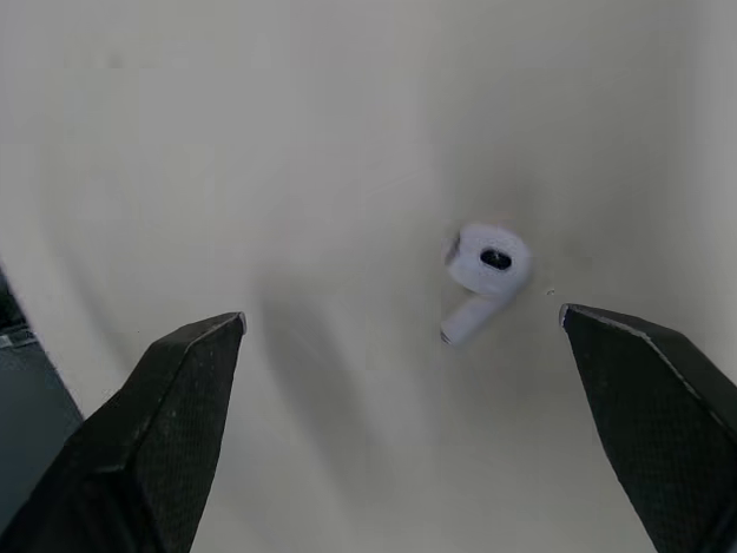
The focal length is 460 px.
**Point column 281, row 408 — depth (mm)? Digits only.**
125

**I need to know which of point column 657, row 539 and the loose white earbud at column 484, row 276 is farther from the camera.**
loose white earbud at column 484, row 276

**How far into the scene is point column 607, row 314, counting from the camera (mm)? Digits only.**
86

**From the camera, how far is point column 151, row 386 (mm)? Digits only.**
66

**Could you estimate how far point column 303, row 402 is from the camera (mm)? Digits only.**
124

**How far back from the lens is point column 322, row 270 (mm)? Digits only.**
110

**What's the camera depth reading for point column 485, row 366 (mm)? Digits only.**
110

